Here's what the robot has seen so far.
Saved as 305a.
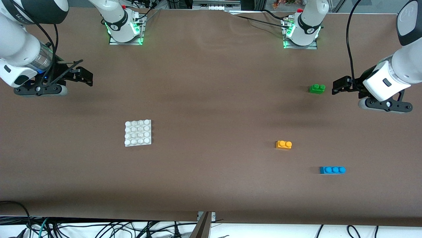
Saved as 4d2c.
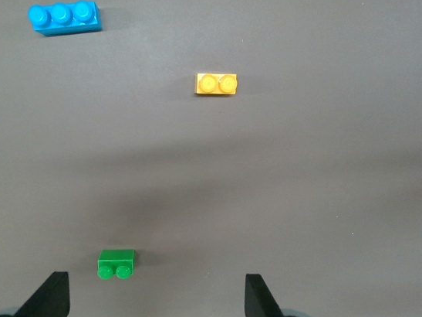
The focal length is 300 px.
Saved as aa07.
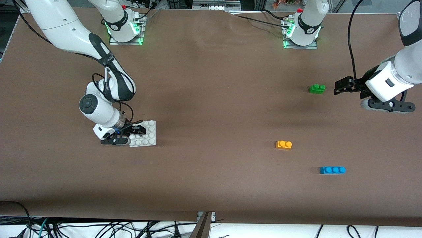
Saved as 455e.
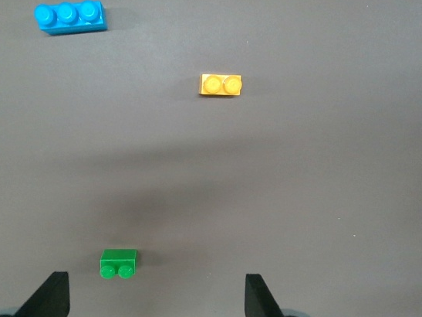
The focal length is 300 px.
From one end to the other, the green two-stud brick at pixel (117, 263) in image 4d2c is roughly 67 mm.
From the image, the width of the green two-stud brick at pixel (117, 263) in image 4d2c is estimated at 46 mm.
